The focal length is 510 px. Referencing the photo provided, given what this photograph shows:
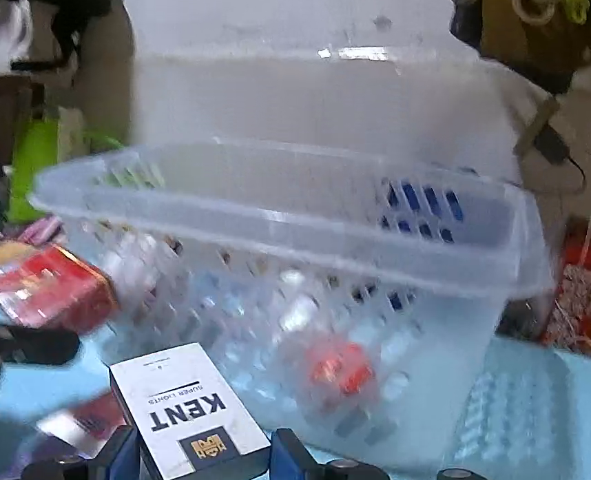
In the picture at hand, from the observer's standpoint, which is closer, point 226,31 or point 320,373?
point 320,373

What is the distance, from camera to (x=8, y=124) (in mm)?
1348

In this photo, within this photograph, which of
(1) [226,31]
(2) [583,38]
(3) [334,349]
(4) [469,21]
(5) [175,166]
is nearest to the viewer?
(3) [334,349]

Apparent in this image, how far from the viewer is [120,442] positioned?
114mm

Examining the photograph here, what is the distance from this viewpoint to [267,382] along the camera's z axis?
0.258 meters

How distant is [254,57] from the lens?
108.3cm

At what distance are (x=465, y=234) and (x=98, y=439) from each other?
0.271m

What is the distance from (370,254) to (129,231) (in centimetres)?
12.9

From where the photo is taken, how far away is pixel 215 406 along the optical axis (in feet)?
0.470

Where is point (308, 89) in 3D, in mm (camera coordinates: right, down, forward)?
(36, -320, 1059)

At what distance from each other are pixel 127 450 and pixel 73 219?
192 millimetres

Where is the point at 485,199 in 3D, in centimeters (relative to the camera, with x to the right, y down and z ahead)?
(13.2, -3.1, 33.9)

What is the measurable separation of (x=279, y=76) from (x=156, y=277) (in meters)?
0.892

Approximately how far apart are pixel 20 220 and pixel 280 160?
3.209 feet

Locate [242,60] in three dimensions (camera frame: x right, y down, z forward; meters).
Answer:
(-0.104, -0.401, 1.095)

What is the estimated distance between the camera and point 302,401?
252mm

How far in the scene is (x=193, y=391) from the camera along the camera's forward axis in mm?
148

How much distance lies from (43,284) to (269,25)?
0.961 m

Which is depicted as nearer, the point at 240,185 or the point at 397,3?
the point at 240,185

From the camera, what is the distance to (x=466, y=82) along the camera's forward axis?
3.062 ft

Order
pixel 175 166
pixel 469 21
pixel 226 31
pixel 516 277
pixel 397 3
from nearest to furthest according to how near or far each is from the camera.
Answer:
1. pixel 516 277
2. pixel 175 166
3. pixel 469 21
4. pixel 397 3
5. pixel 226 31

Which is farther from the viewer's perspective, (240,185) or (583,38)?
(583,38)

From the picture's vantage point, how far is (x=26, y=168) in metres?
1.112
